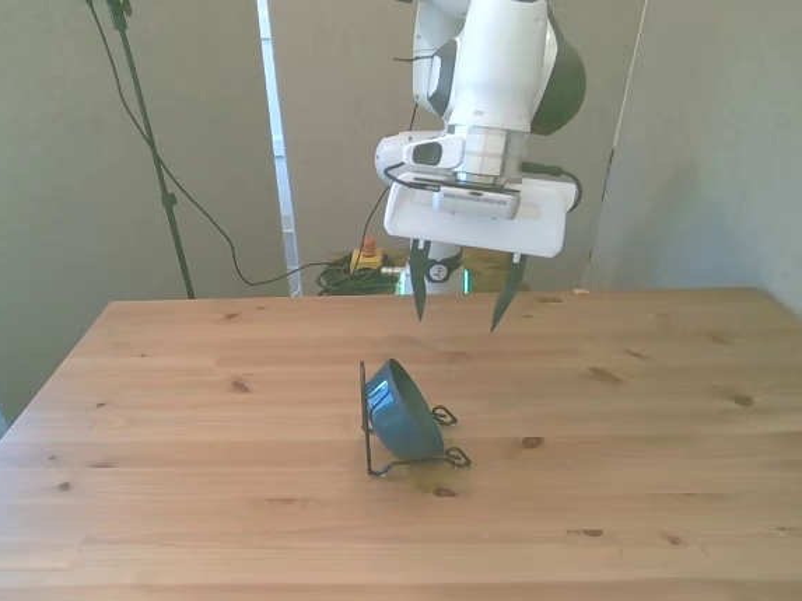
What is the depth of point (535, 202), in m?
0.59
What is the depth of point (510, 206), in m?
0.60
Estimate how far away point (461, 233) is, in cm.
61.8
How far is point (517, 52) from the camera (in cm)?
52.7
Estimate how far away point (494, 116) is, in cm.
55.0
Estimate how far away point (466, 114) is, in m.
0.56
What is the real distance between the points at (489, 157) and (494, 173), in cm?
1.7
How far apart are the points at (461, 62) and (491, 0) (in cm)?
5.9
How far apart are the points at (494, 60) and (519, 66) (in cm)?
2.5
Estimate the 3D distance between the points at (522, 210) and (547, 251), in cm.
5.3
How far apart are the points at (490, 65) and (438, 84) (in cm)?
8.4
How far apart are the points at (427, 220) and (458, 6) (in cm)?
34.3
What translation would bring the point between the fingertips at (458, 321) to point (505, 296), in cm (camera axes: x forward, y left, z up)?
-3.5, -4.9, 2.8
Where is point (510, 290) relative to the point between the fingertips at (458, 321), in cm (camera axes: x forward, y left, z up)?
-3.9, -5.3, 3.5
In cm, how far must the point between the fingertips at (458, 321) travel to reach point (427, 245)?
10.2
